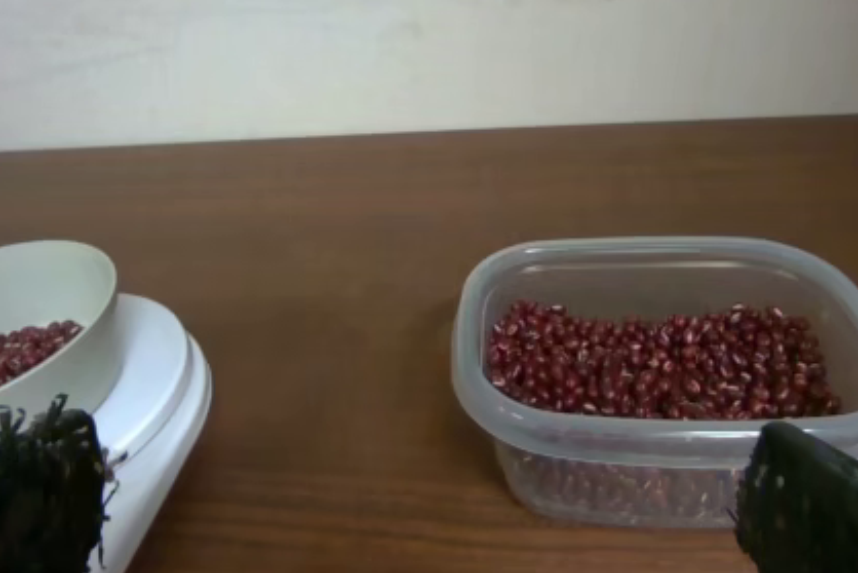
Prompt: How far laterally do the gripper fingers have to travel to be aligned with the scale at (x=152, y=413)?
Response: 4.9 in to the left.

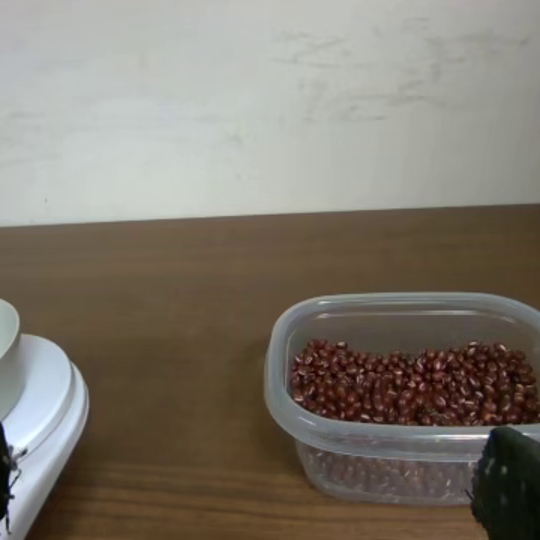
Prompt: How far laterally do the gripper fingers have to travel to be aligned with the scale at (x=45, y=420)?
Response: 4.9 in to the left.

